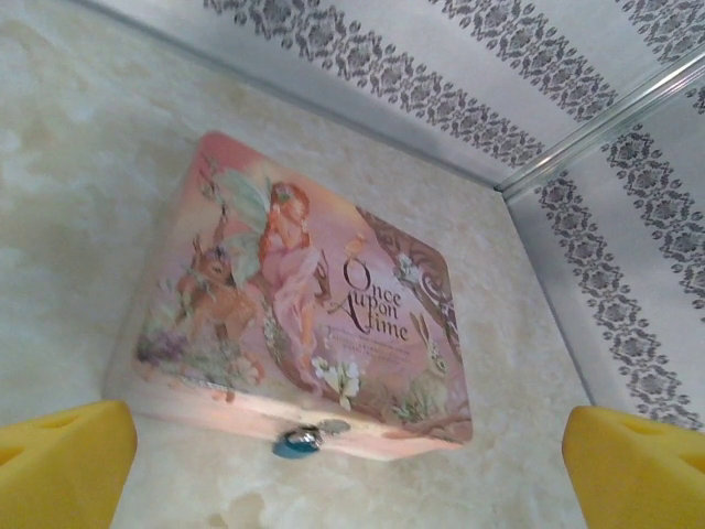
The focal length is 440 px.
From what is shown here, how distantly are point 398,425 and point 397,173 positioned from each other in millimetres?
406

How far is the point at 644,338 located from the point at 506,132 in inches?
15.71

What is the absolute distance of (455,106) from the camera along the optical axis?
65.7cm

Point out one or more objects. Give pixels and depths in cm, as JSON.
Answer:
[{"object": "flat pink illustrated box", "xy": [297, 298], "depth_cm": 27.9}, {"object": "padlock", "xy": [299, 442], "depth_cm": 27.9}]

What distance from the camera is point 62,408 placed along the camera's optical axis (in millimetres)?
244

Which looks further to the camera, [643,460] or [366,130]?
[366,130]

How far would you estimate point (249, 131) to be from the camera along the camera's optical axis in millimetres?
456

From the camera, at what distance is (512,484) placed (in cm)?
45.7

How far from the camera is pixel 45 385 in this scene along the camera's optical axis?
245 mm

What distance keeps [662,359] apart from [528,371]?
0.799 ft

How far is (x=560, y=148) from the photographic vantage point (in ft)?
2.593

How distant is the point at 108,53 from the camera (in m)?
0.385

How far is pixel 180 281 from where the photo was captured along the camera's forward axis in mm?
231

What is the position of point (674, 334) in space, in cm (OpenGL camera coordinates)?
(49.6, -10.0, -64.4)

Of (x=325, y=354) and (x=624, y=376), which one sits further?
(x=624, y=376)

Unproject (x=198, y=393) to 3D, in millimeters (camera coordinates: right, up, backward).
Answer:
(-75, -65, -222)

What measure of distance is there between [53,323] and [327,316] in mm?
168

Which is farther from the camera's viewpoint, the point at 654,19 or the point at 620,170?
the point at 620,170
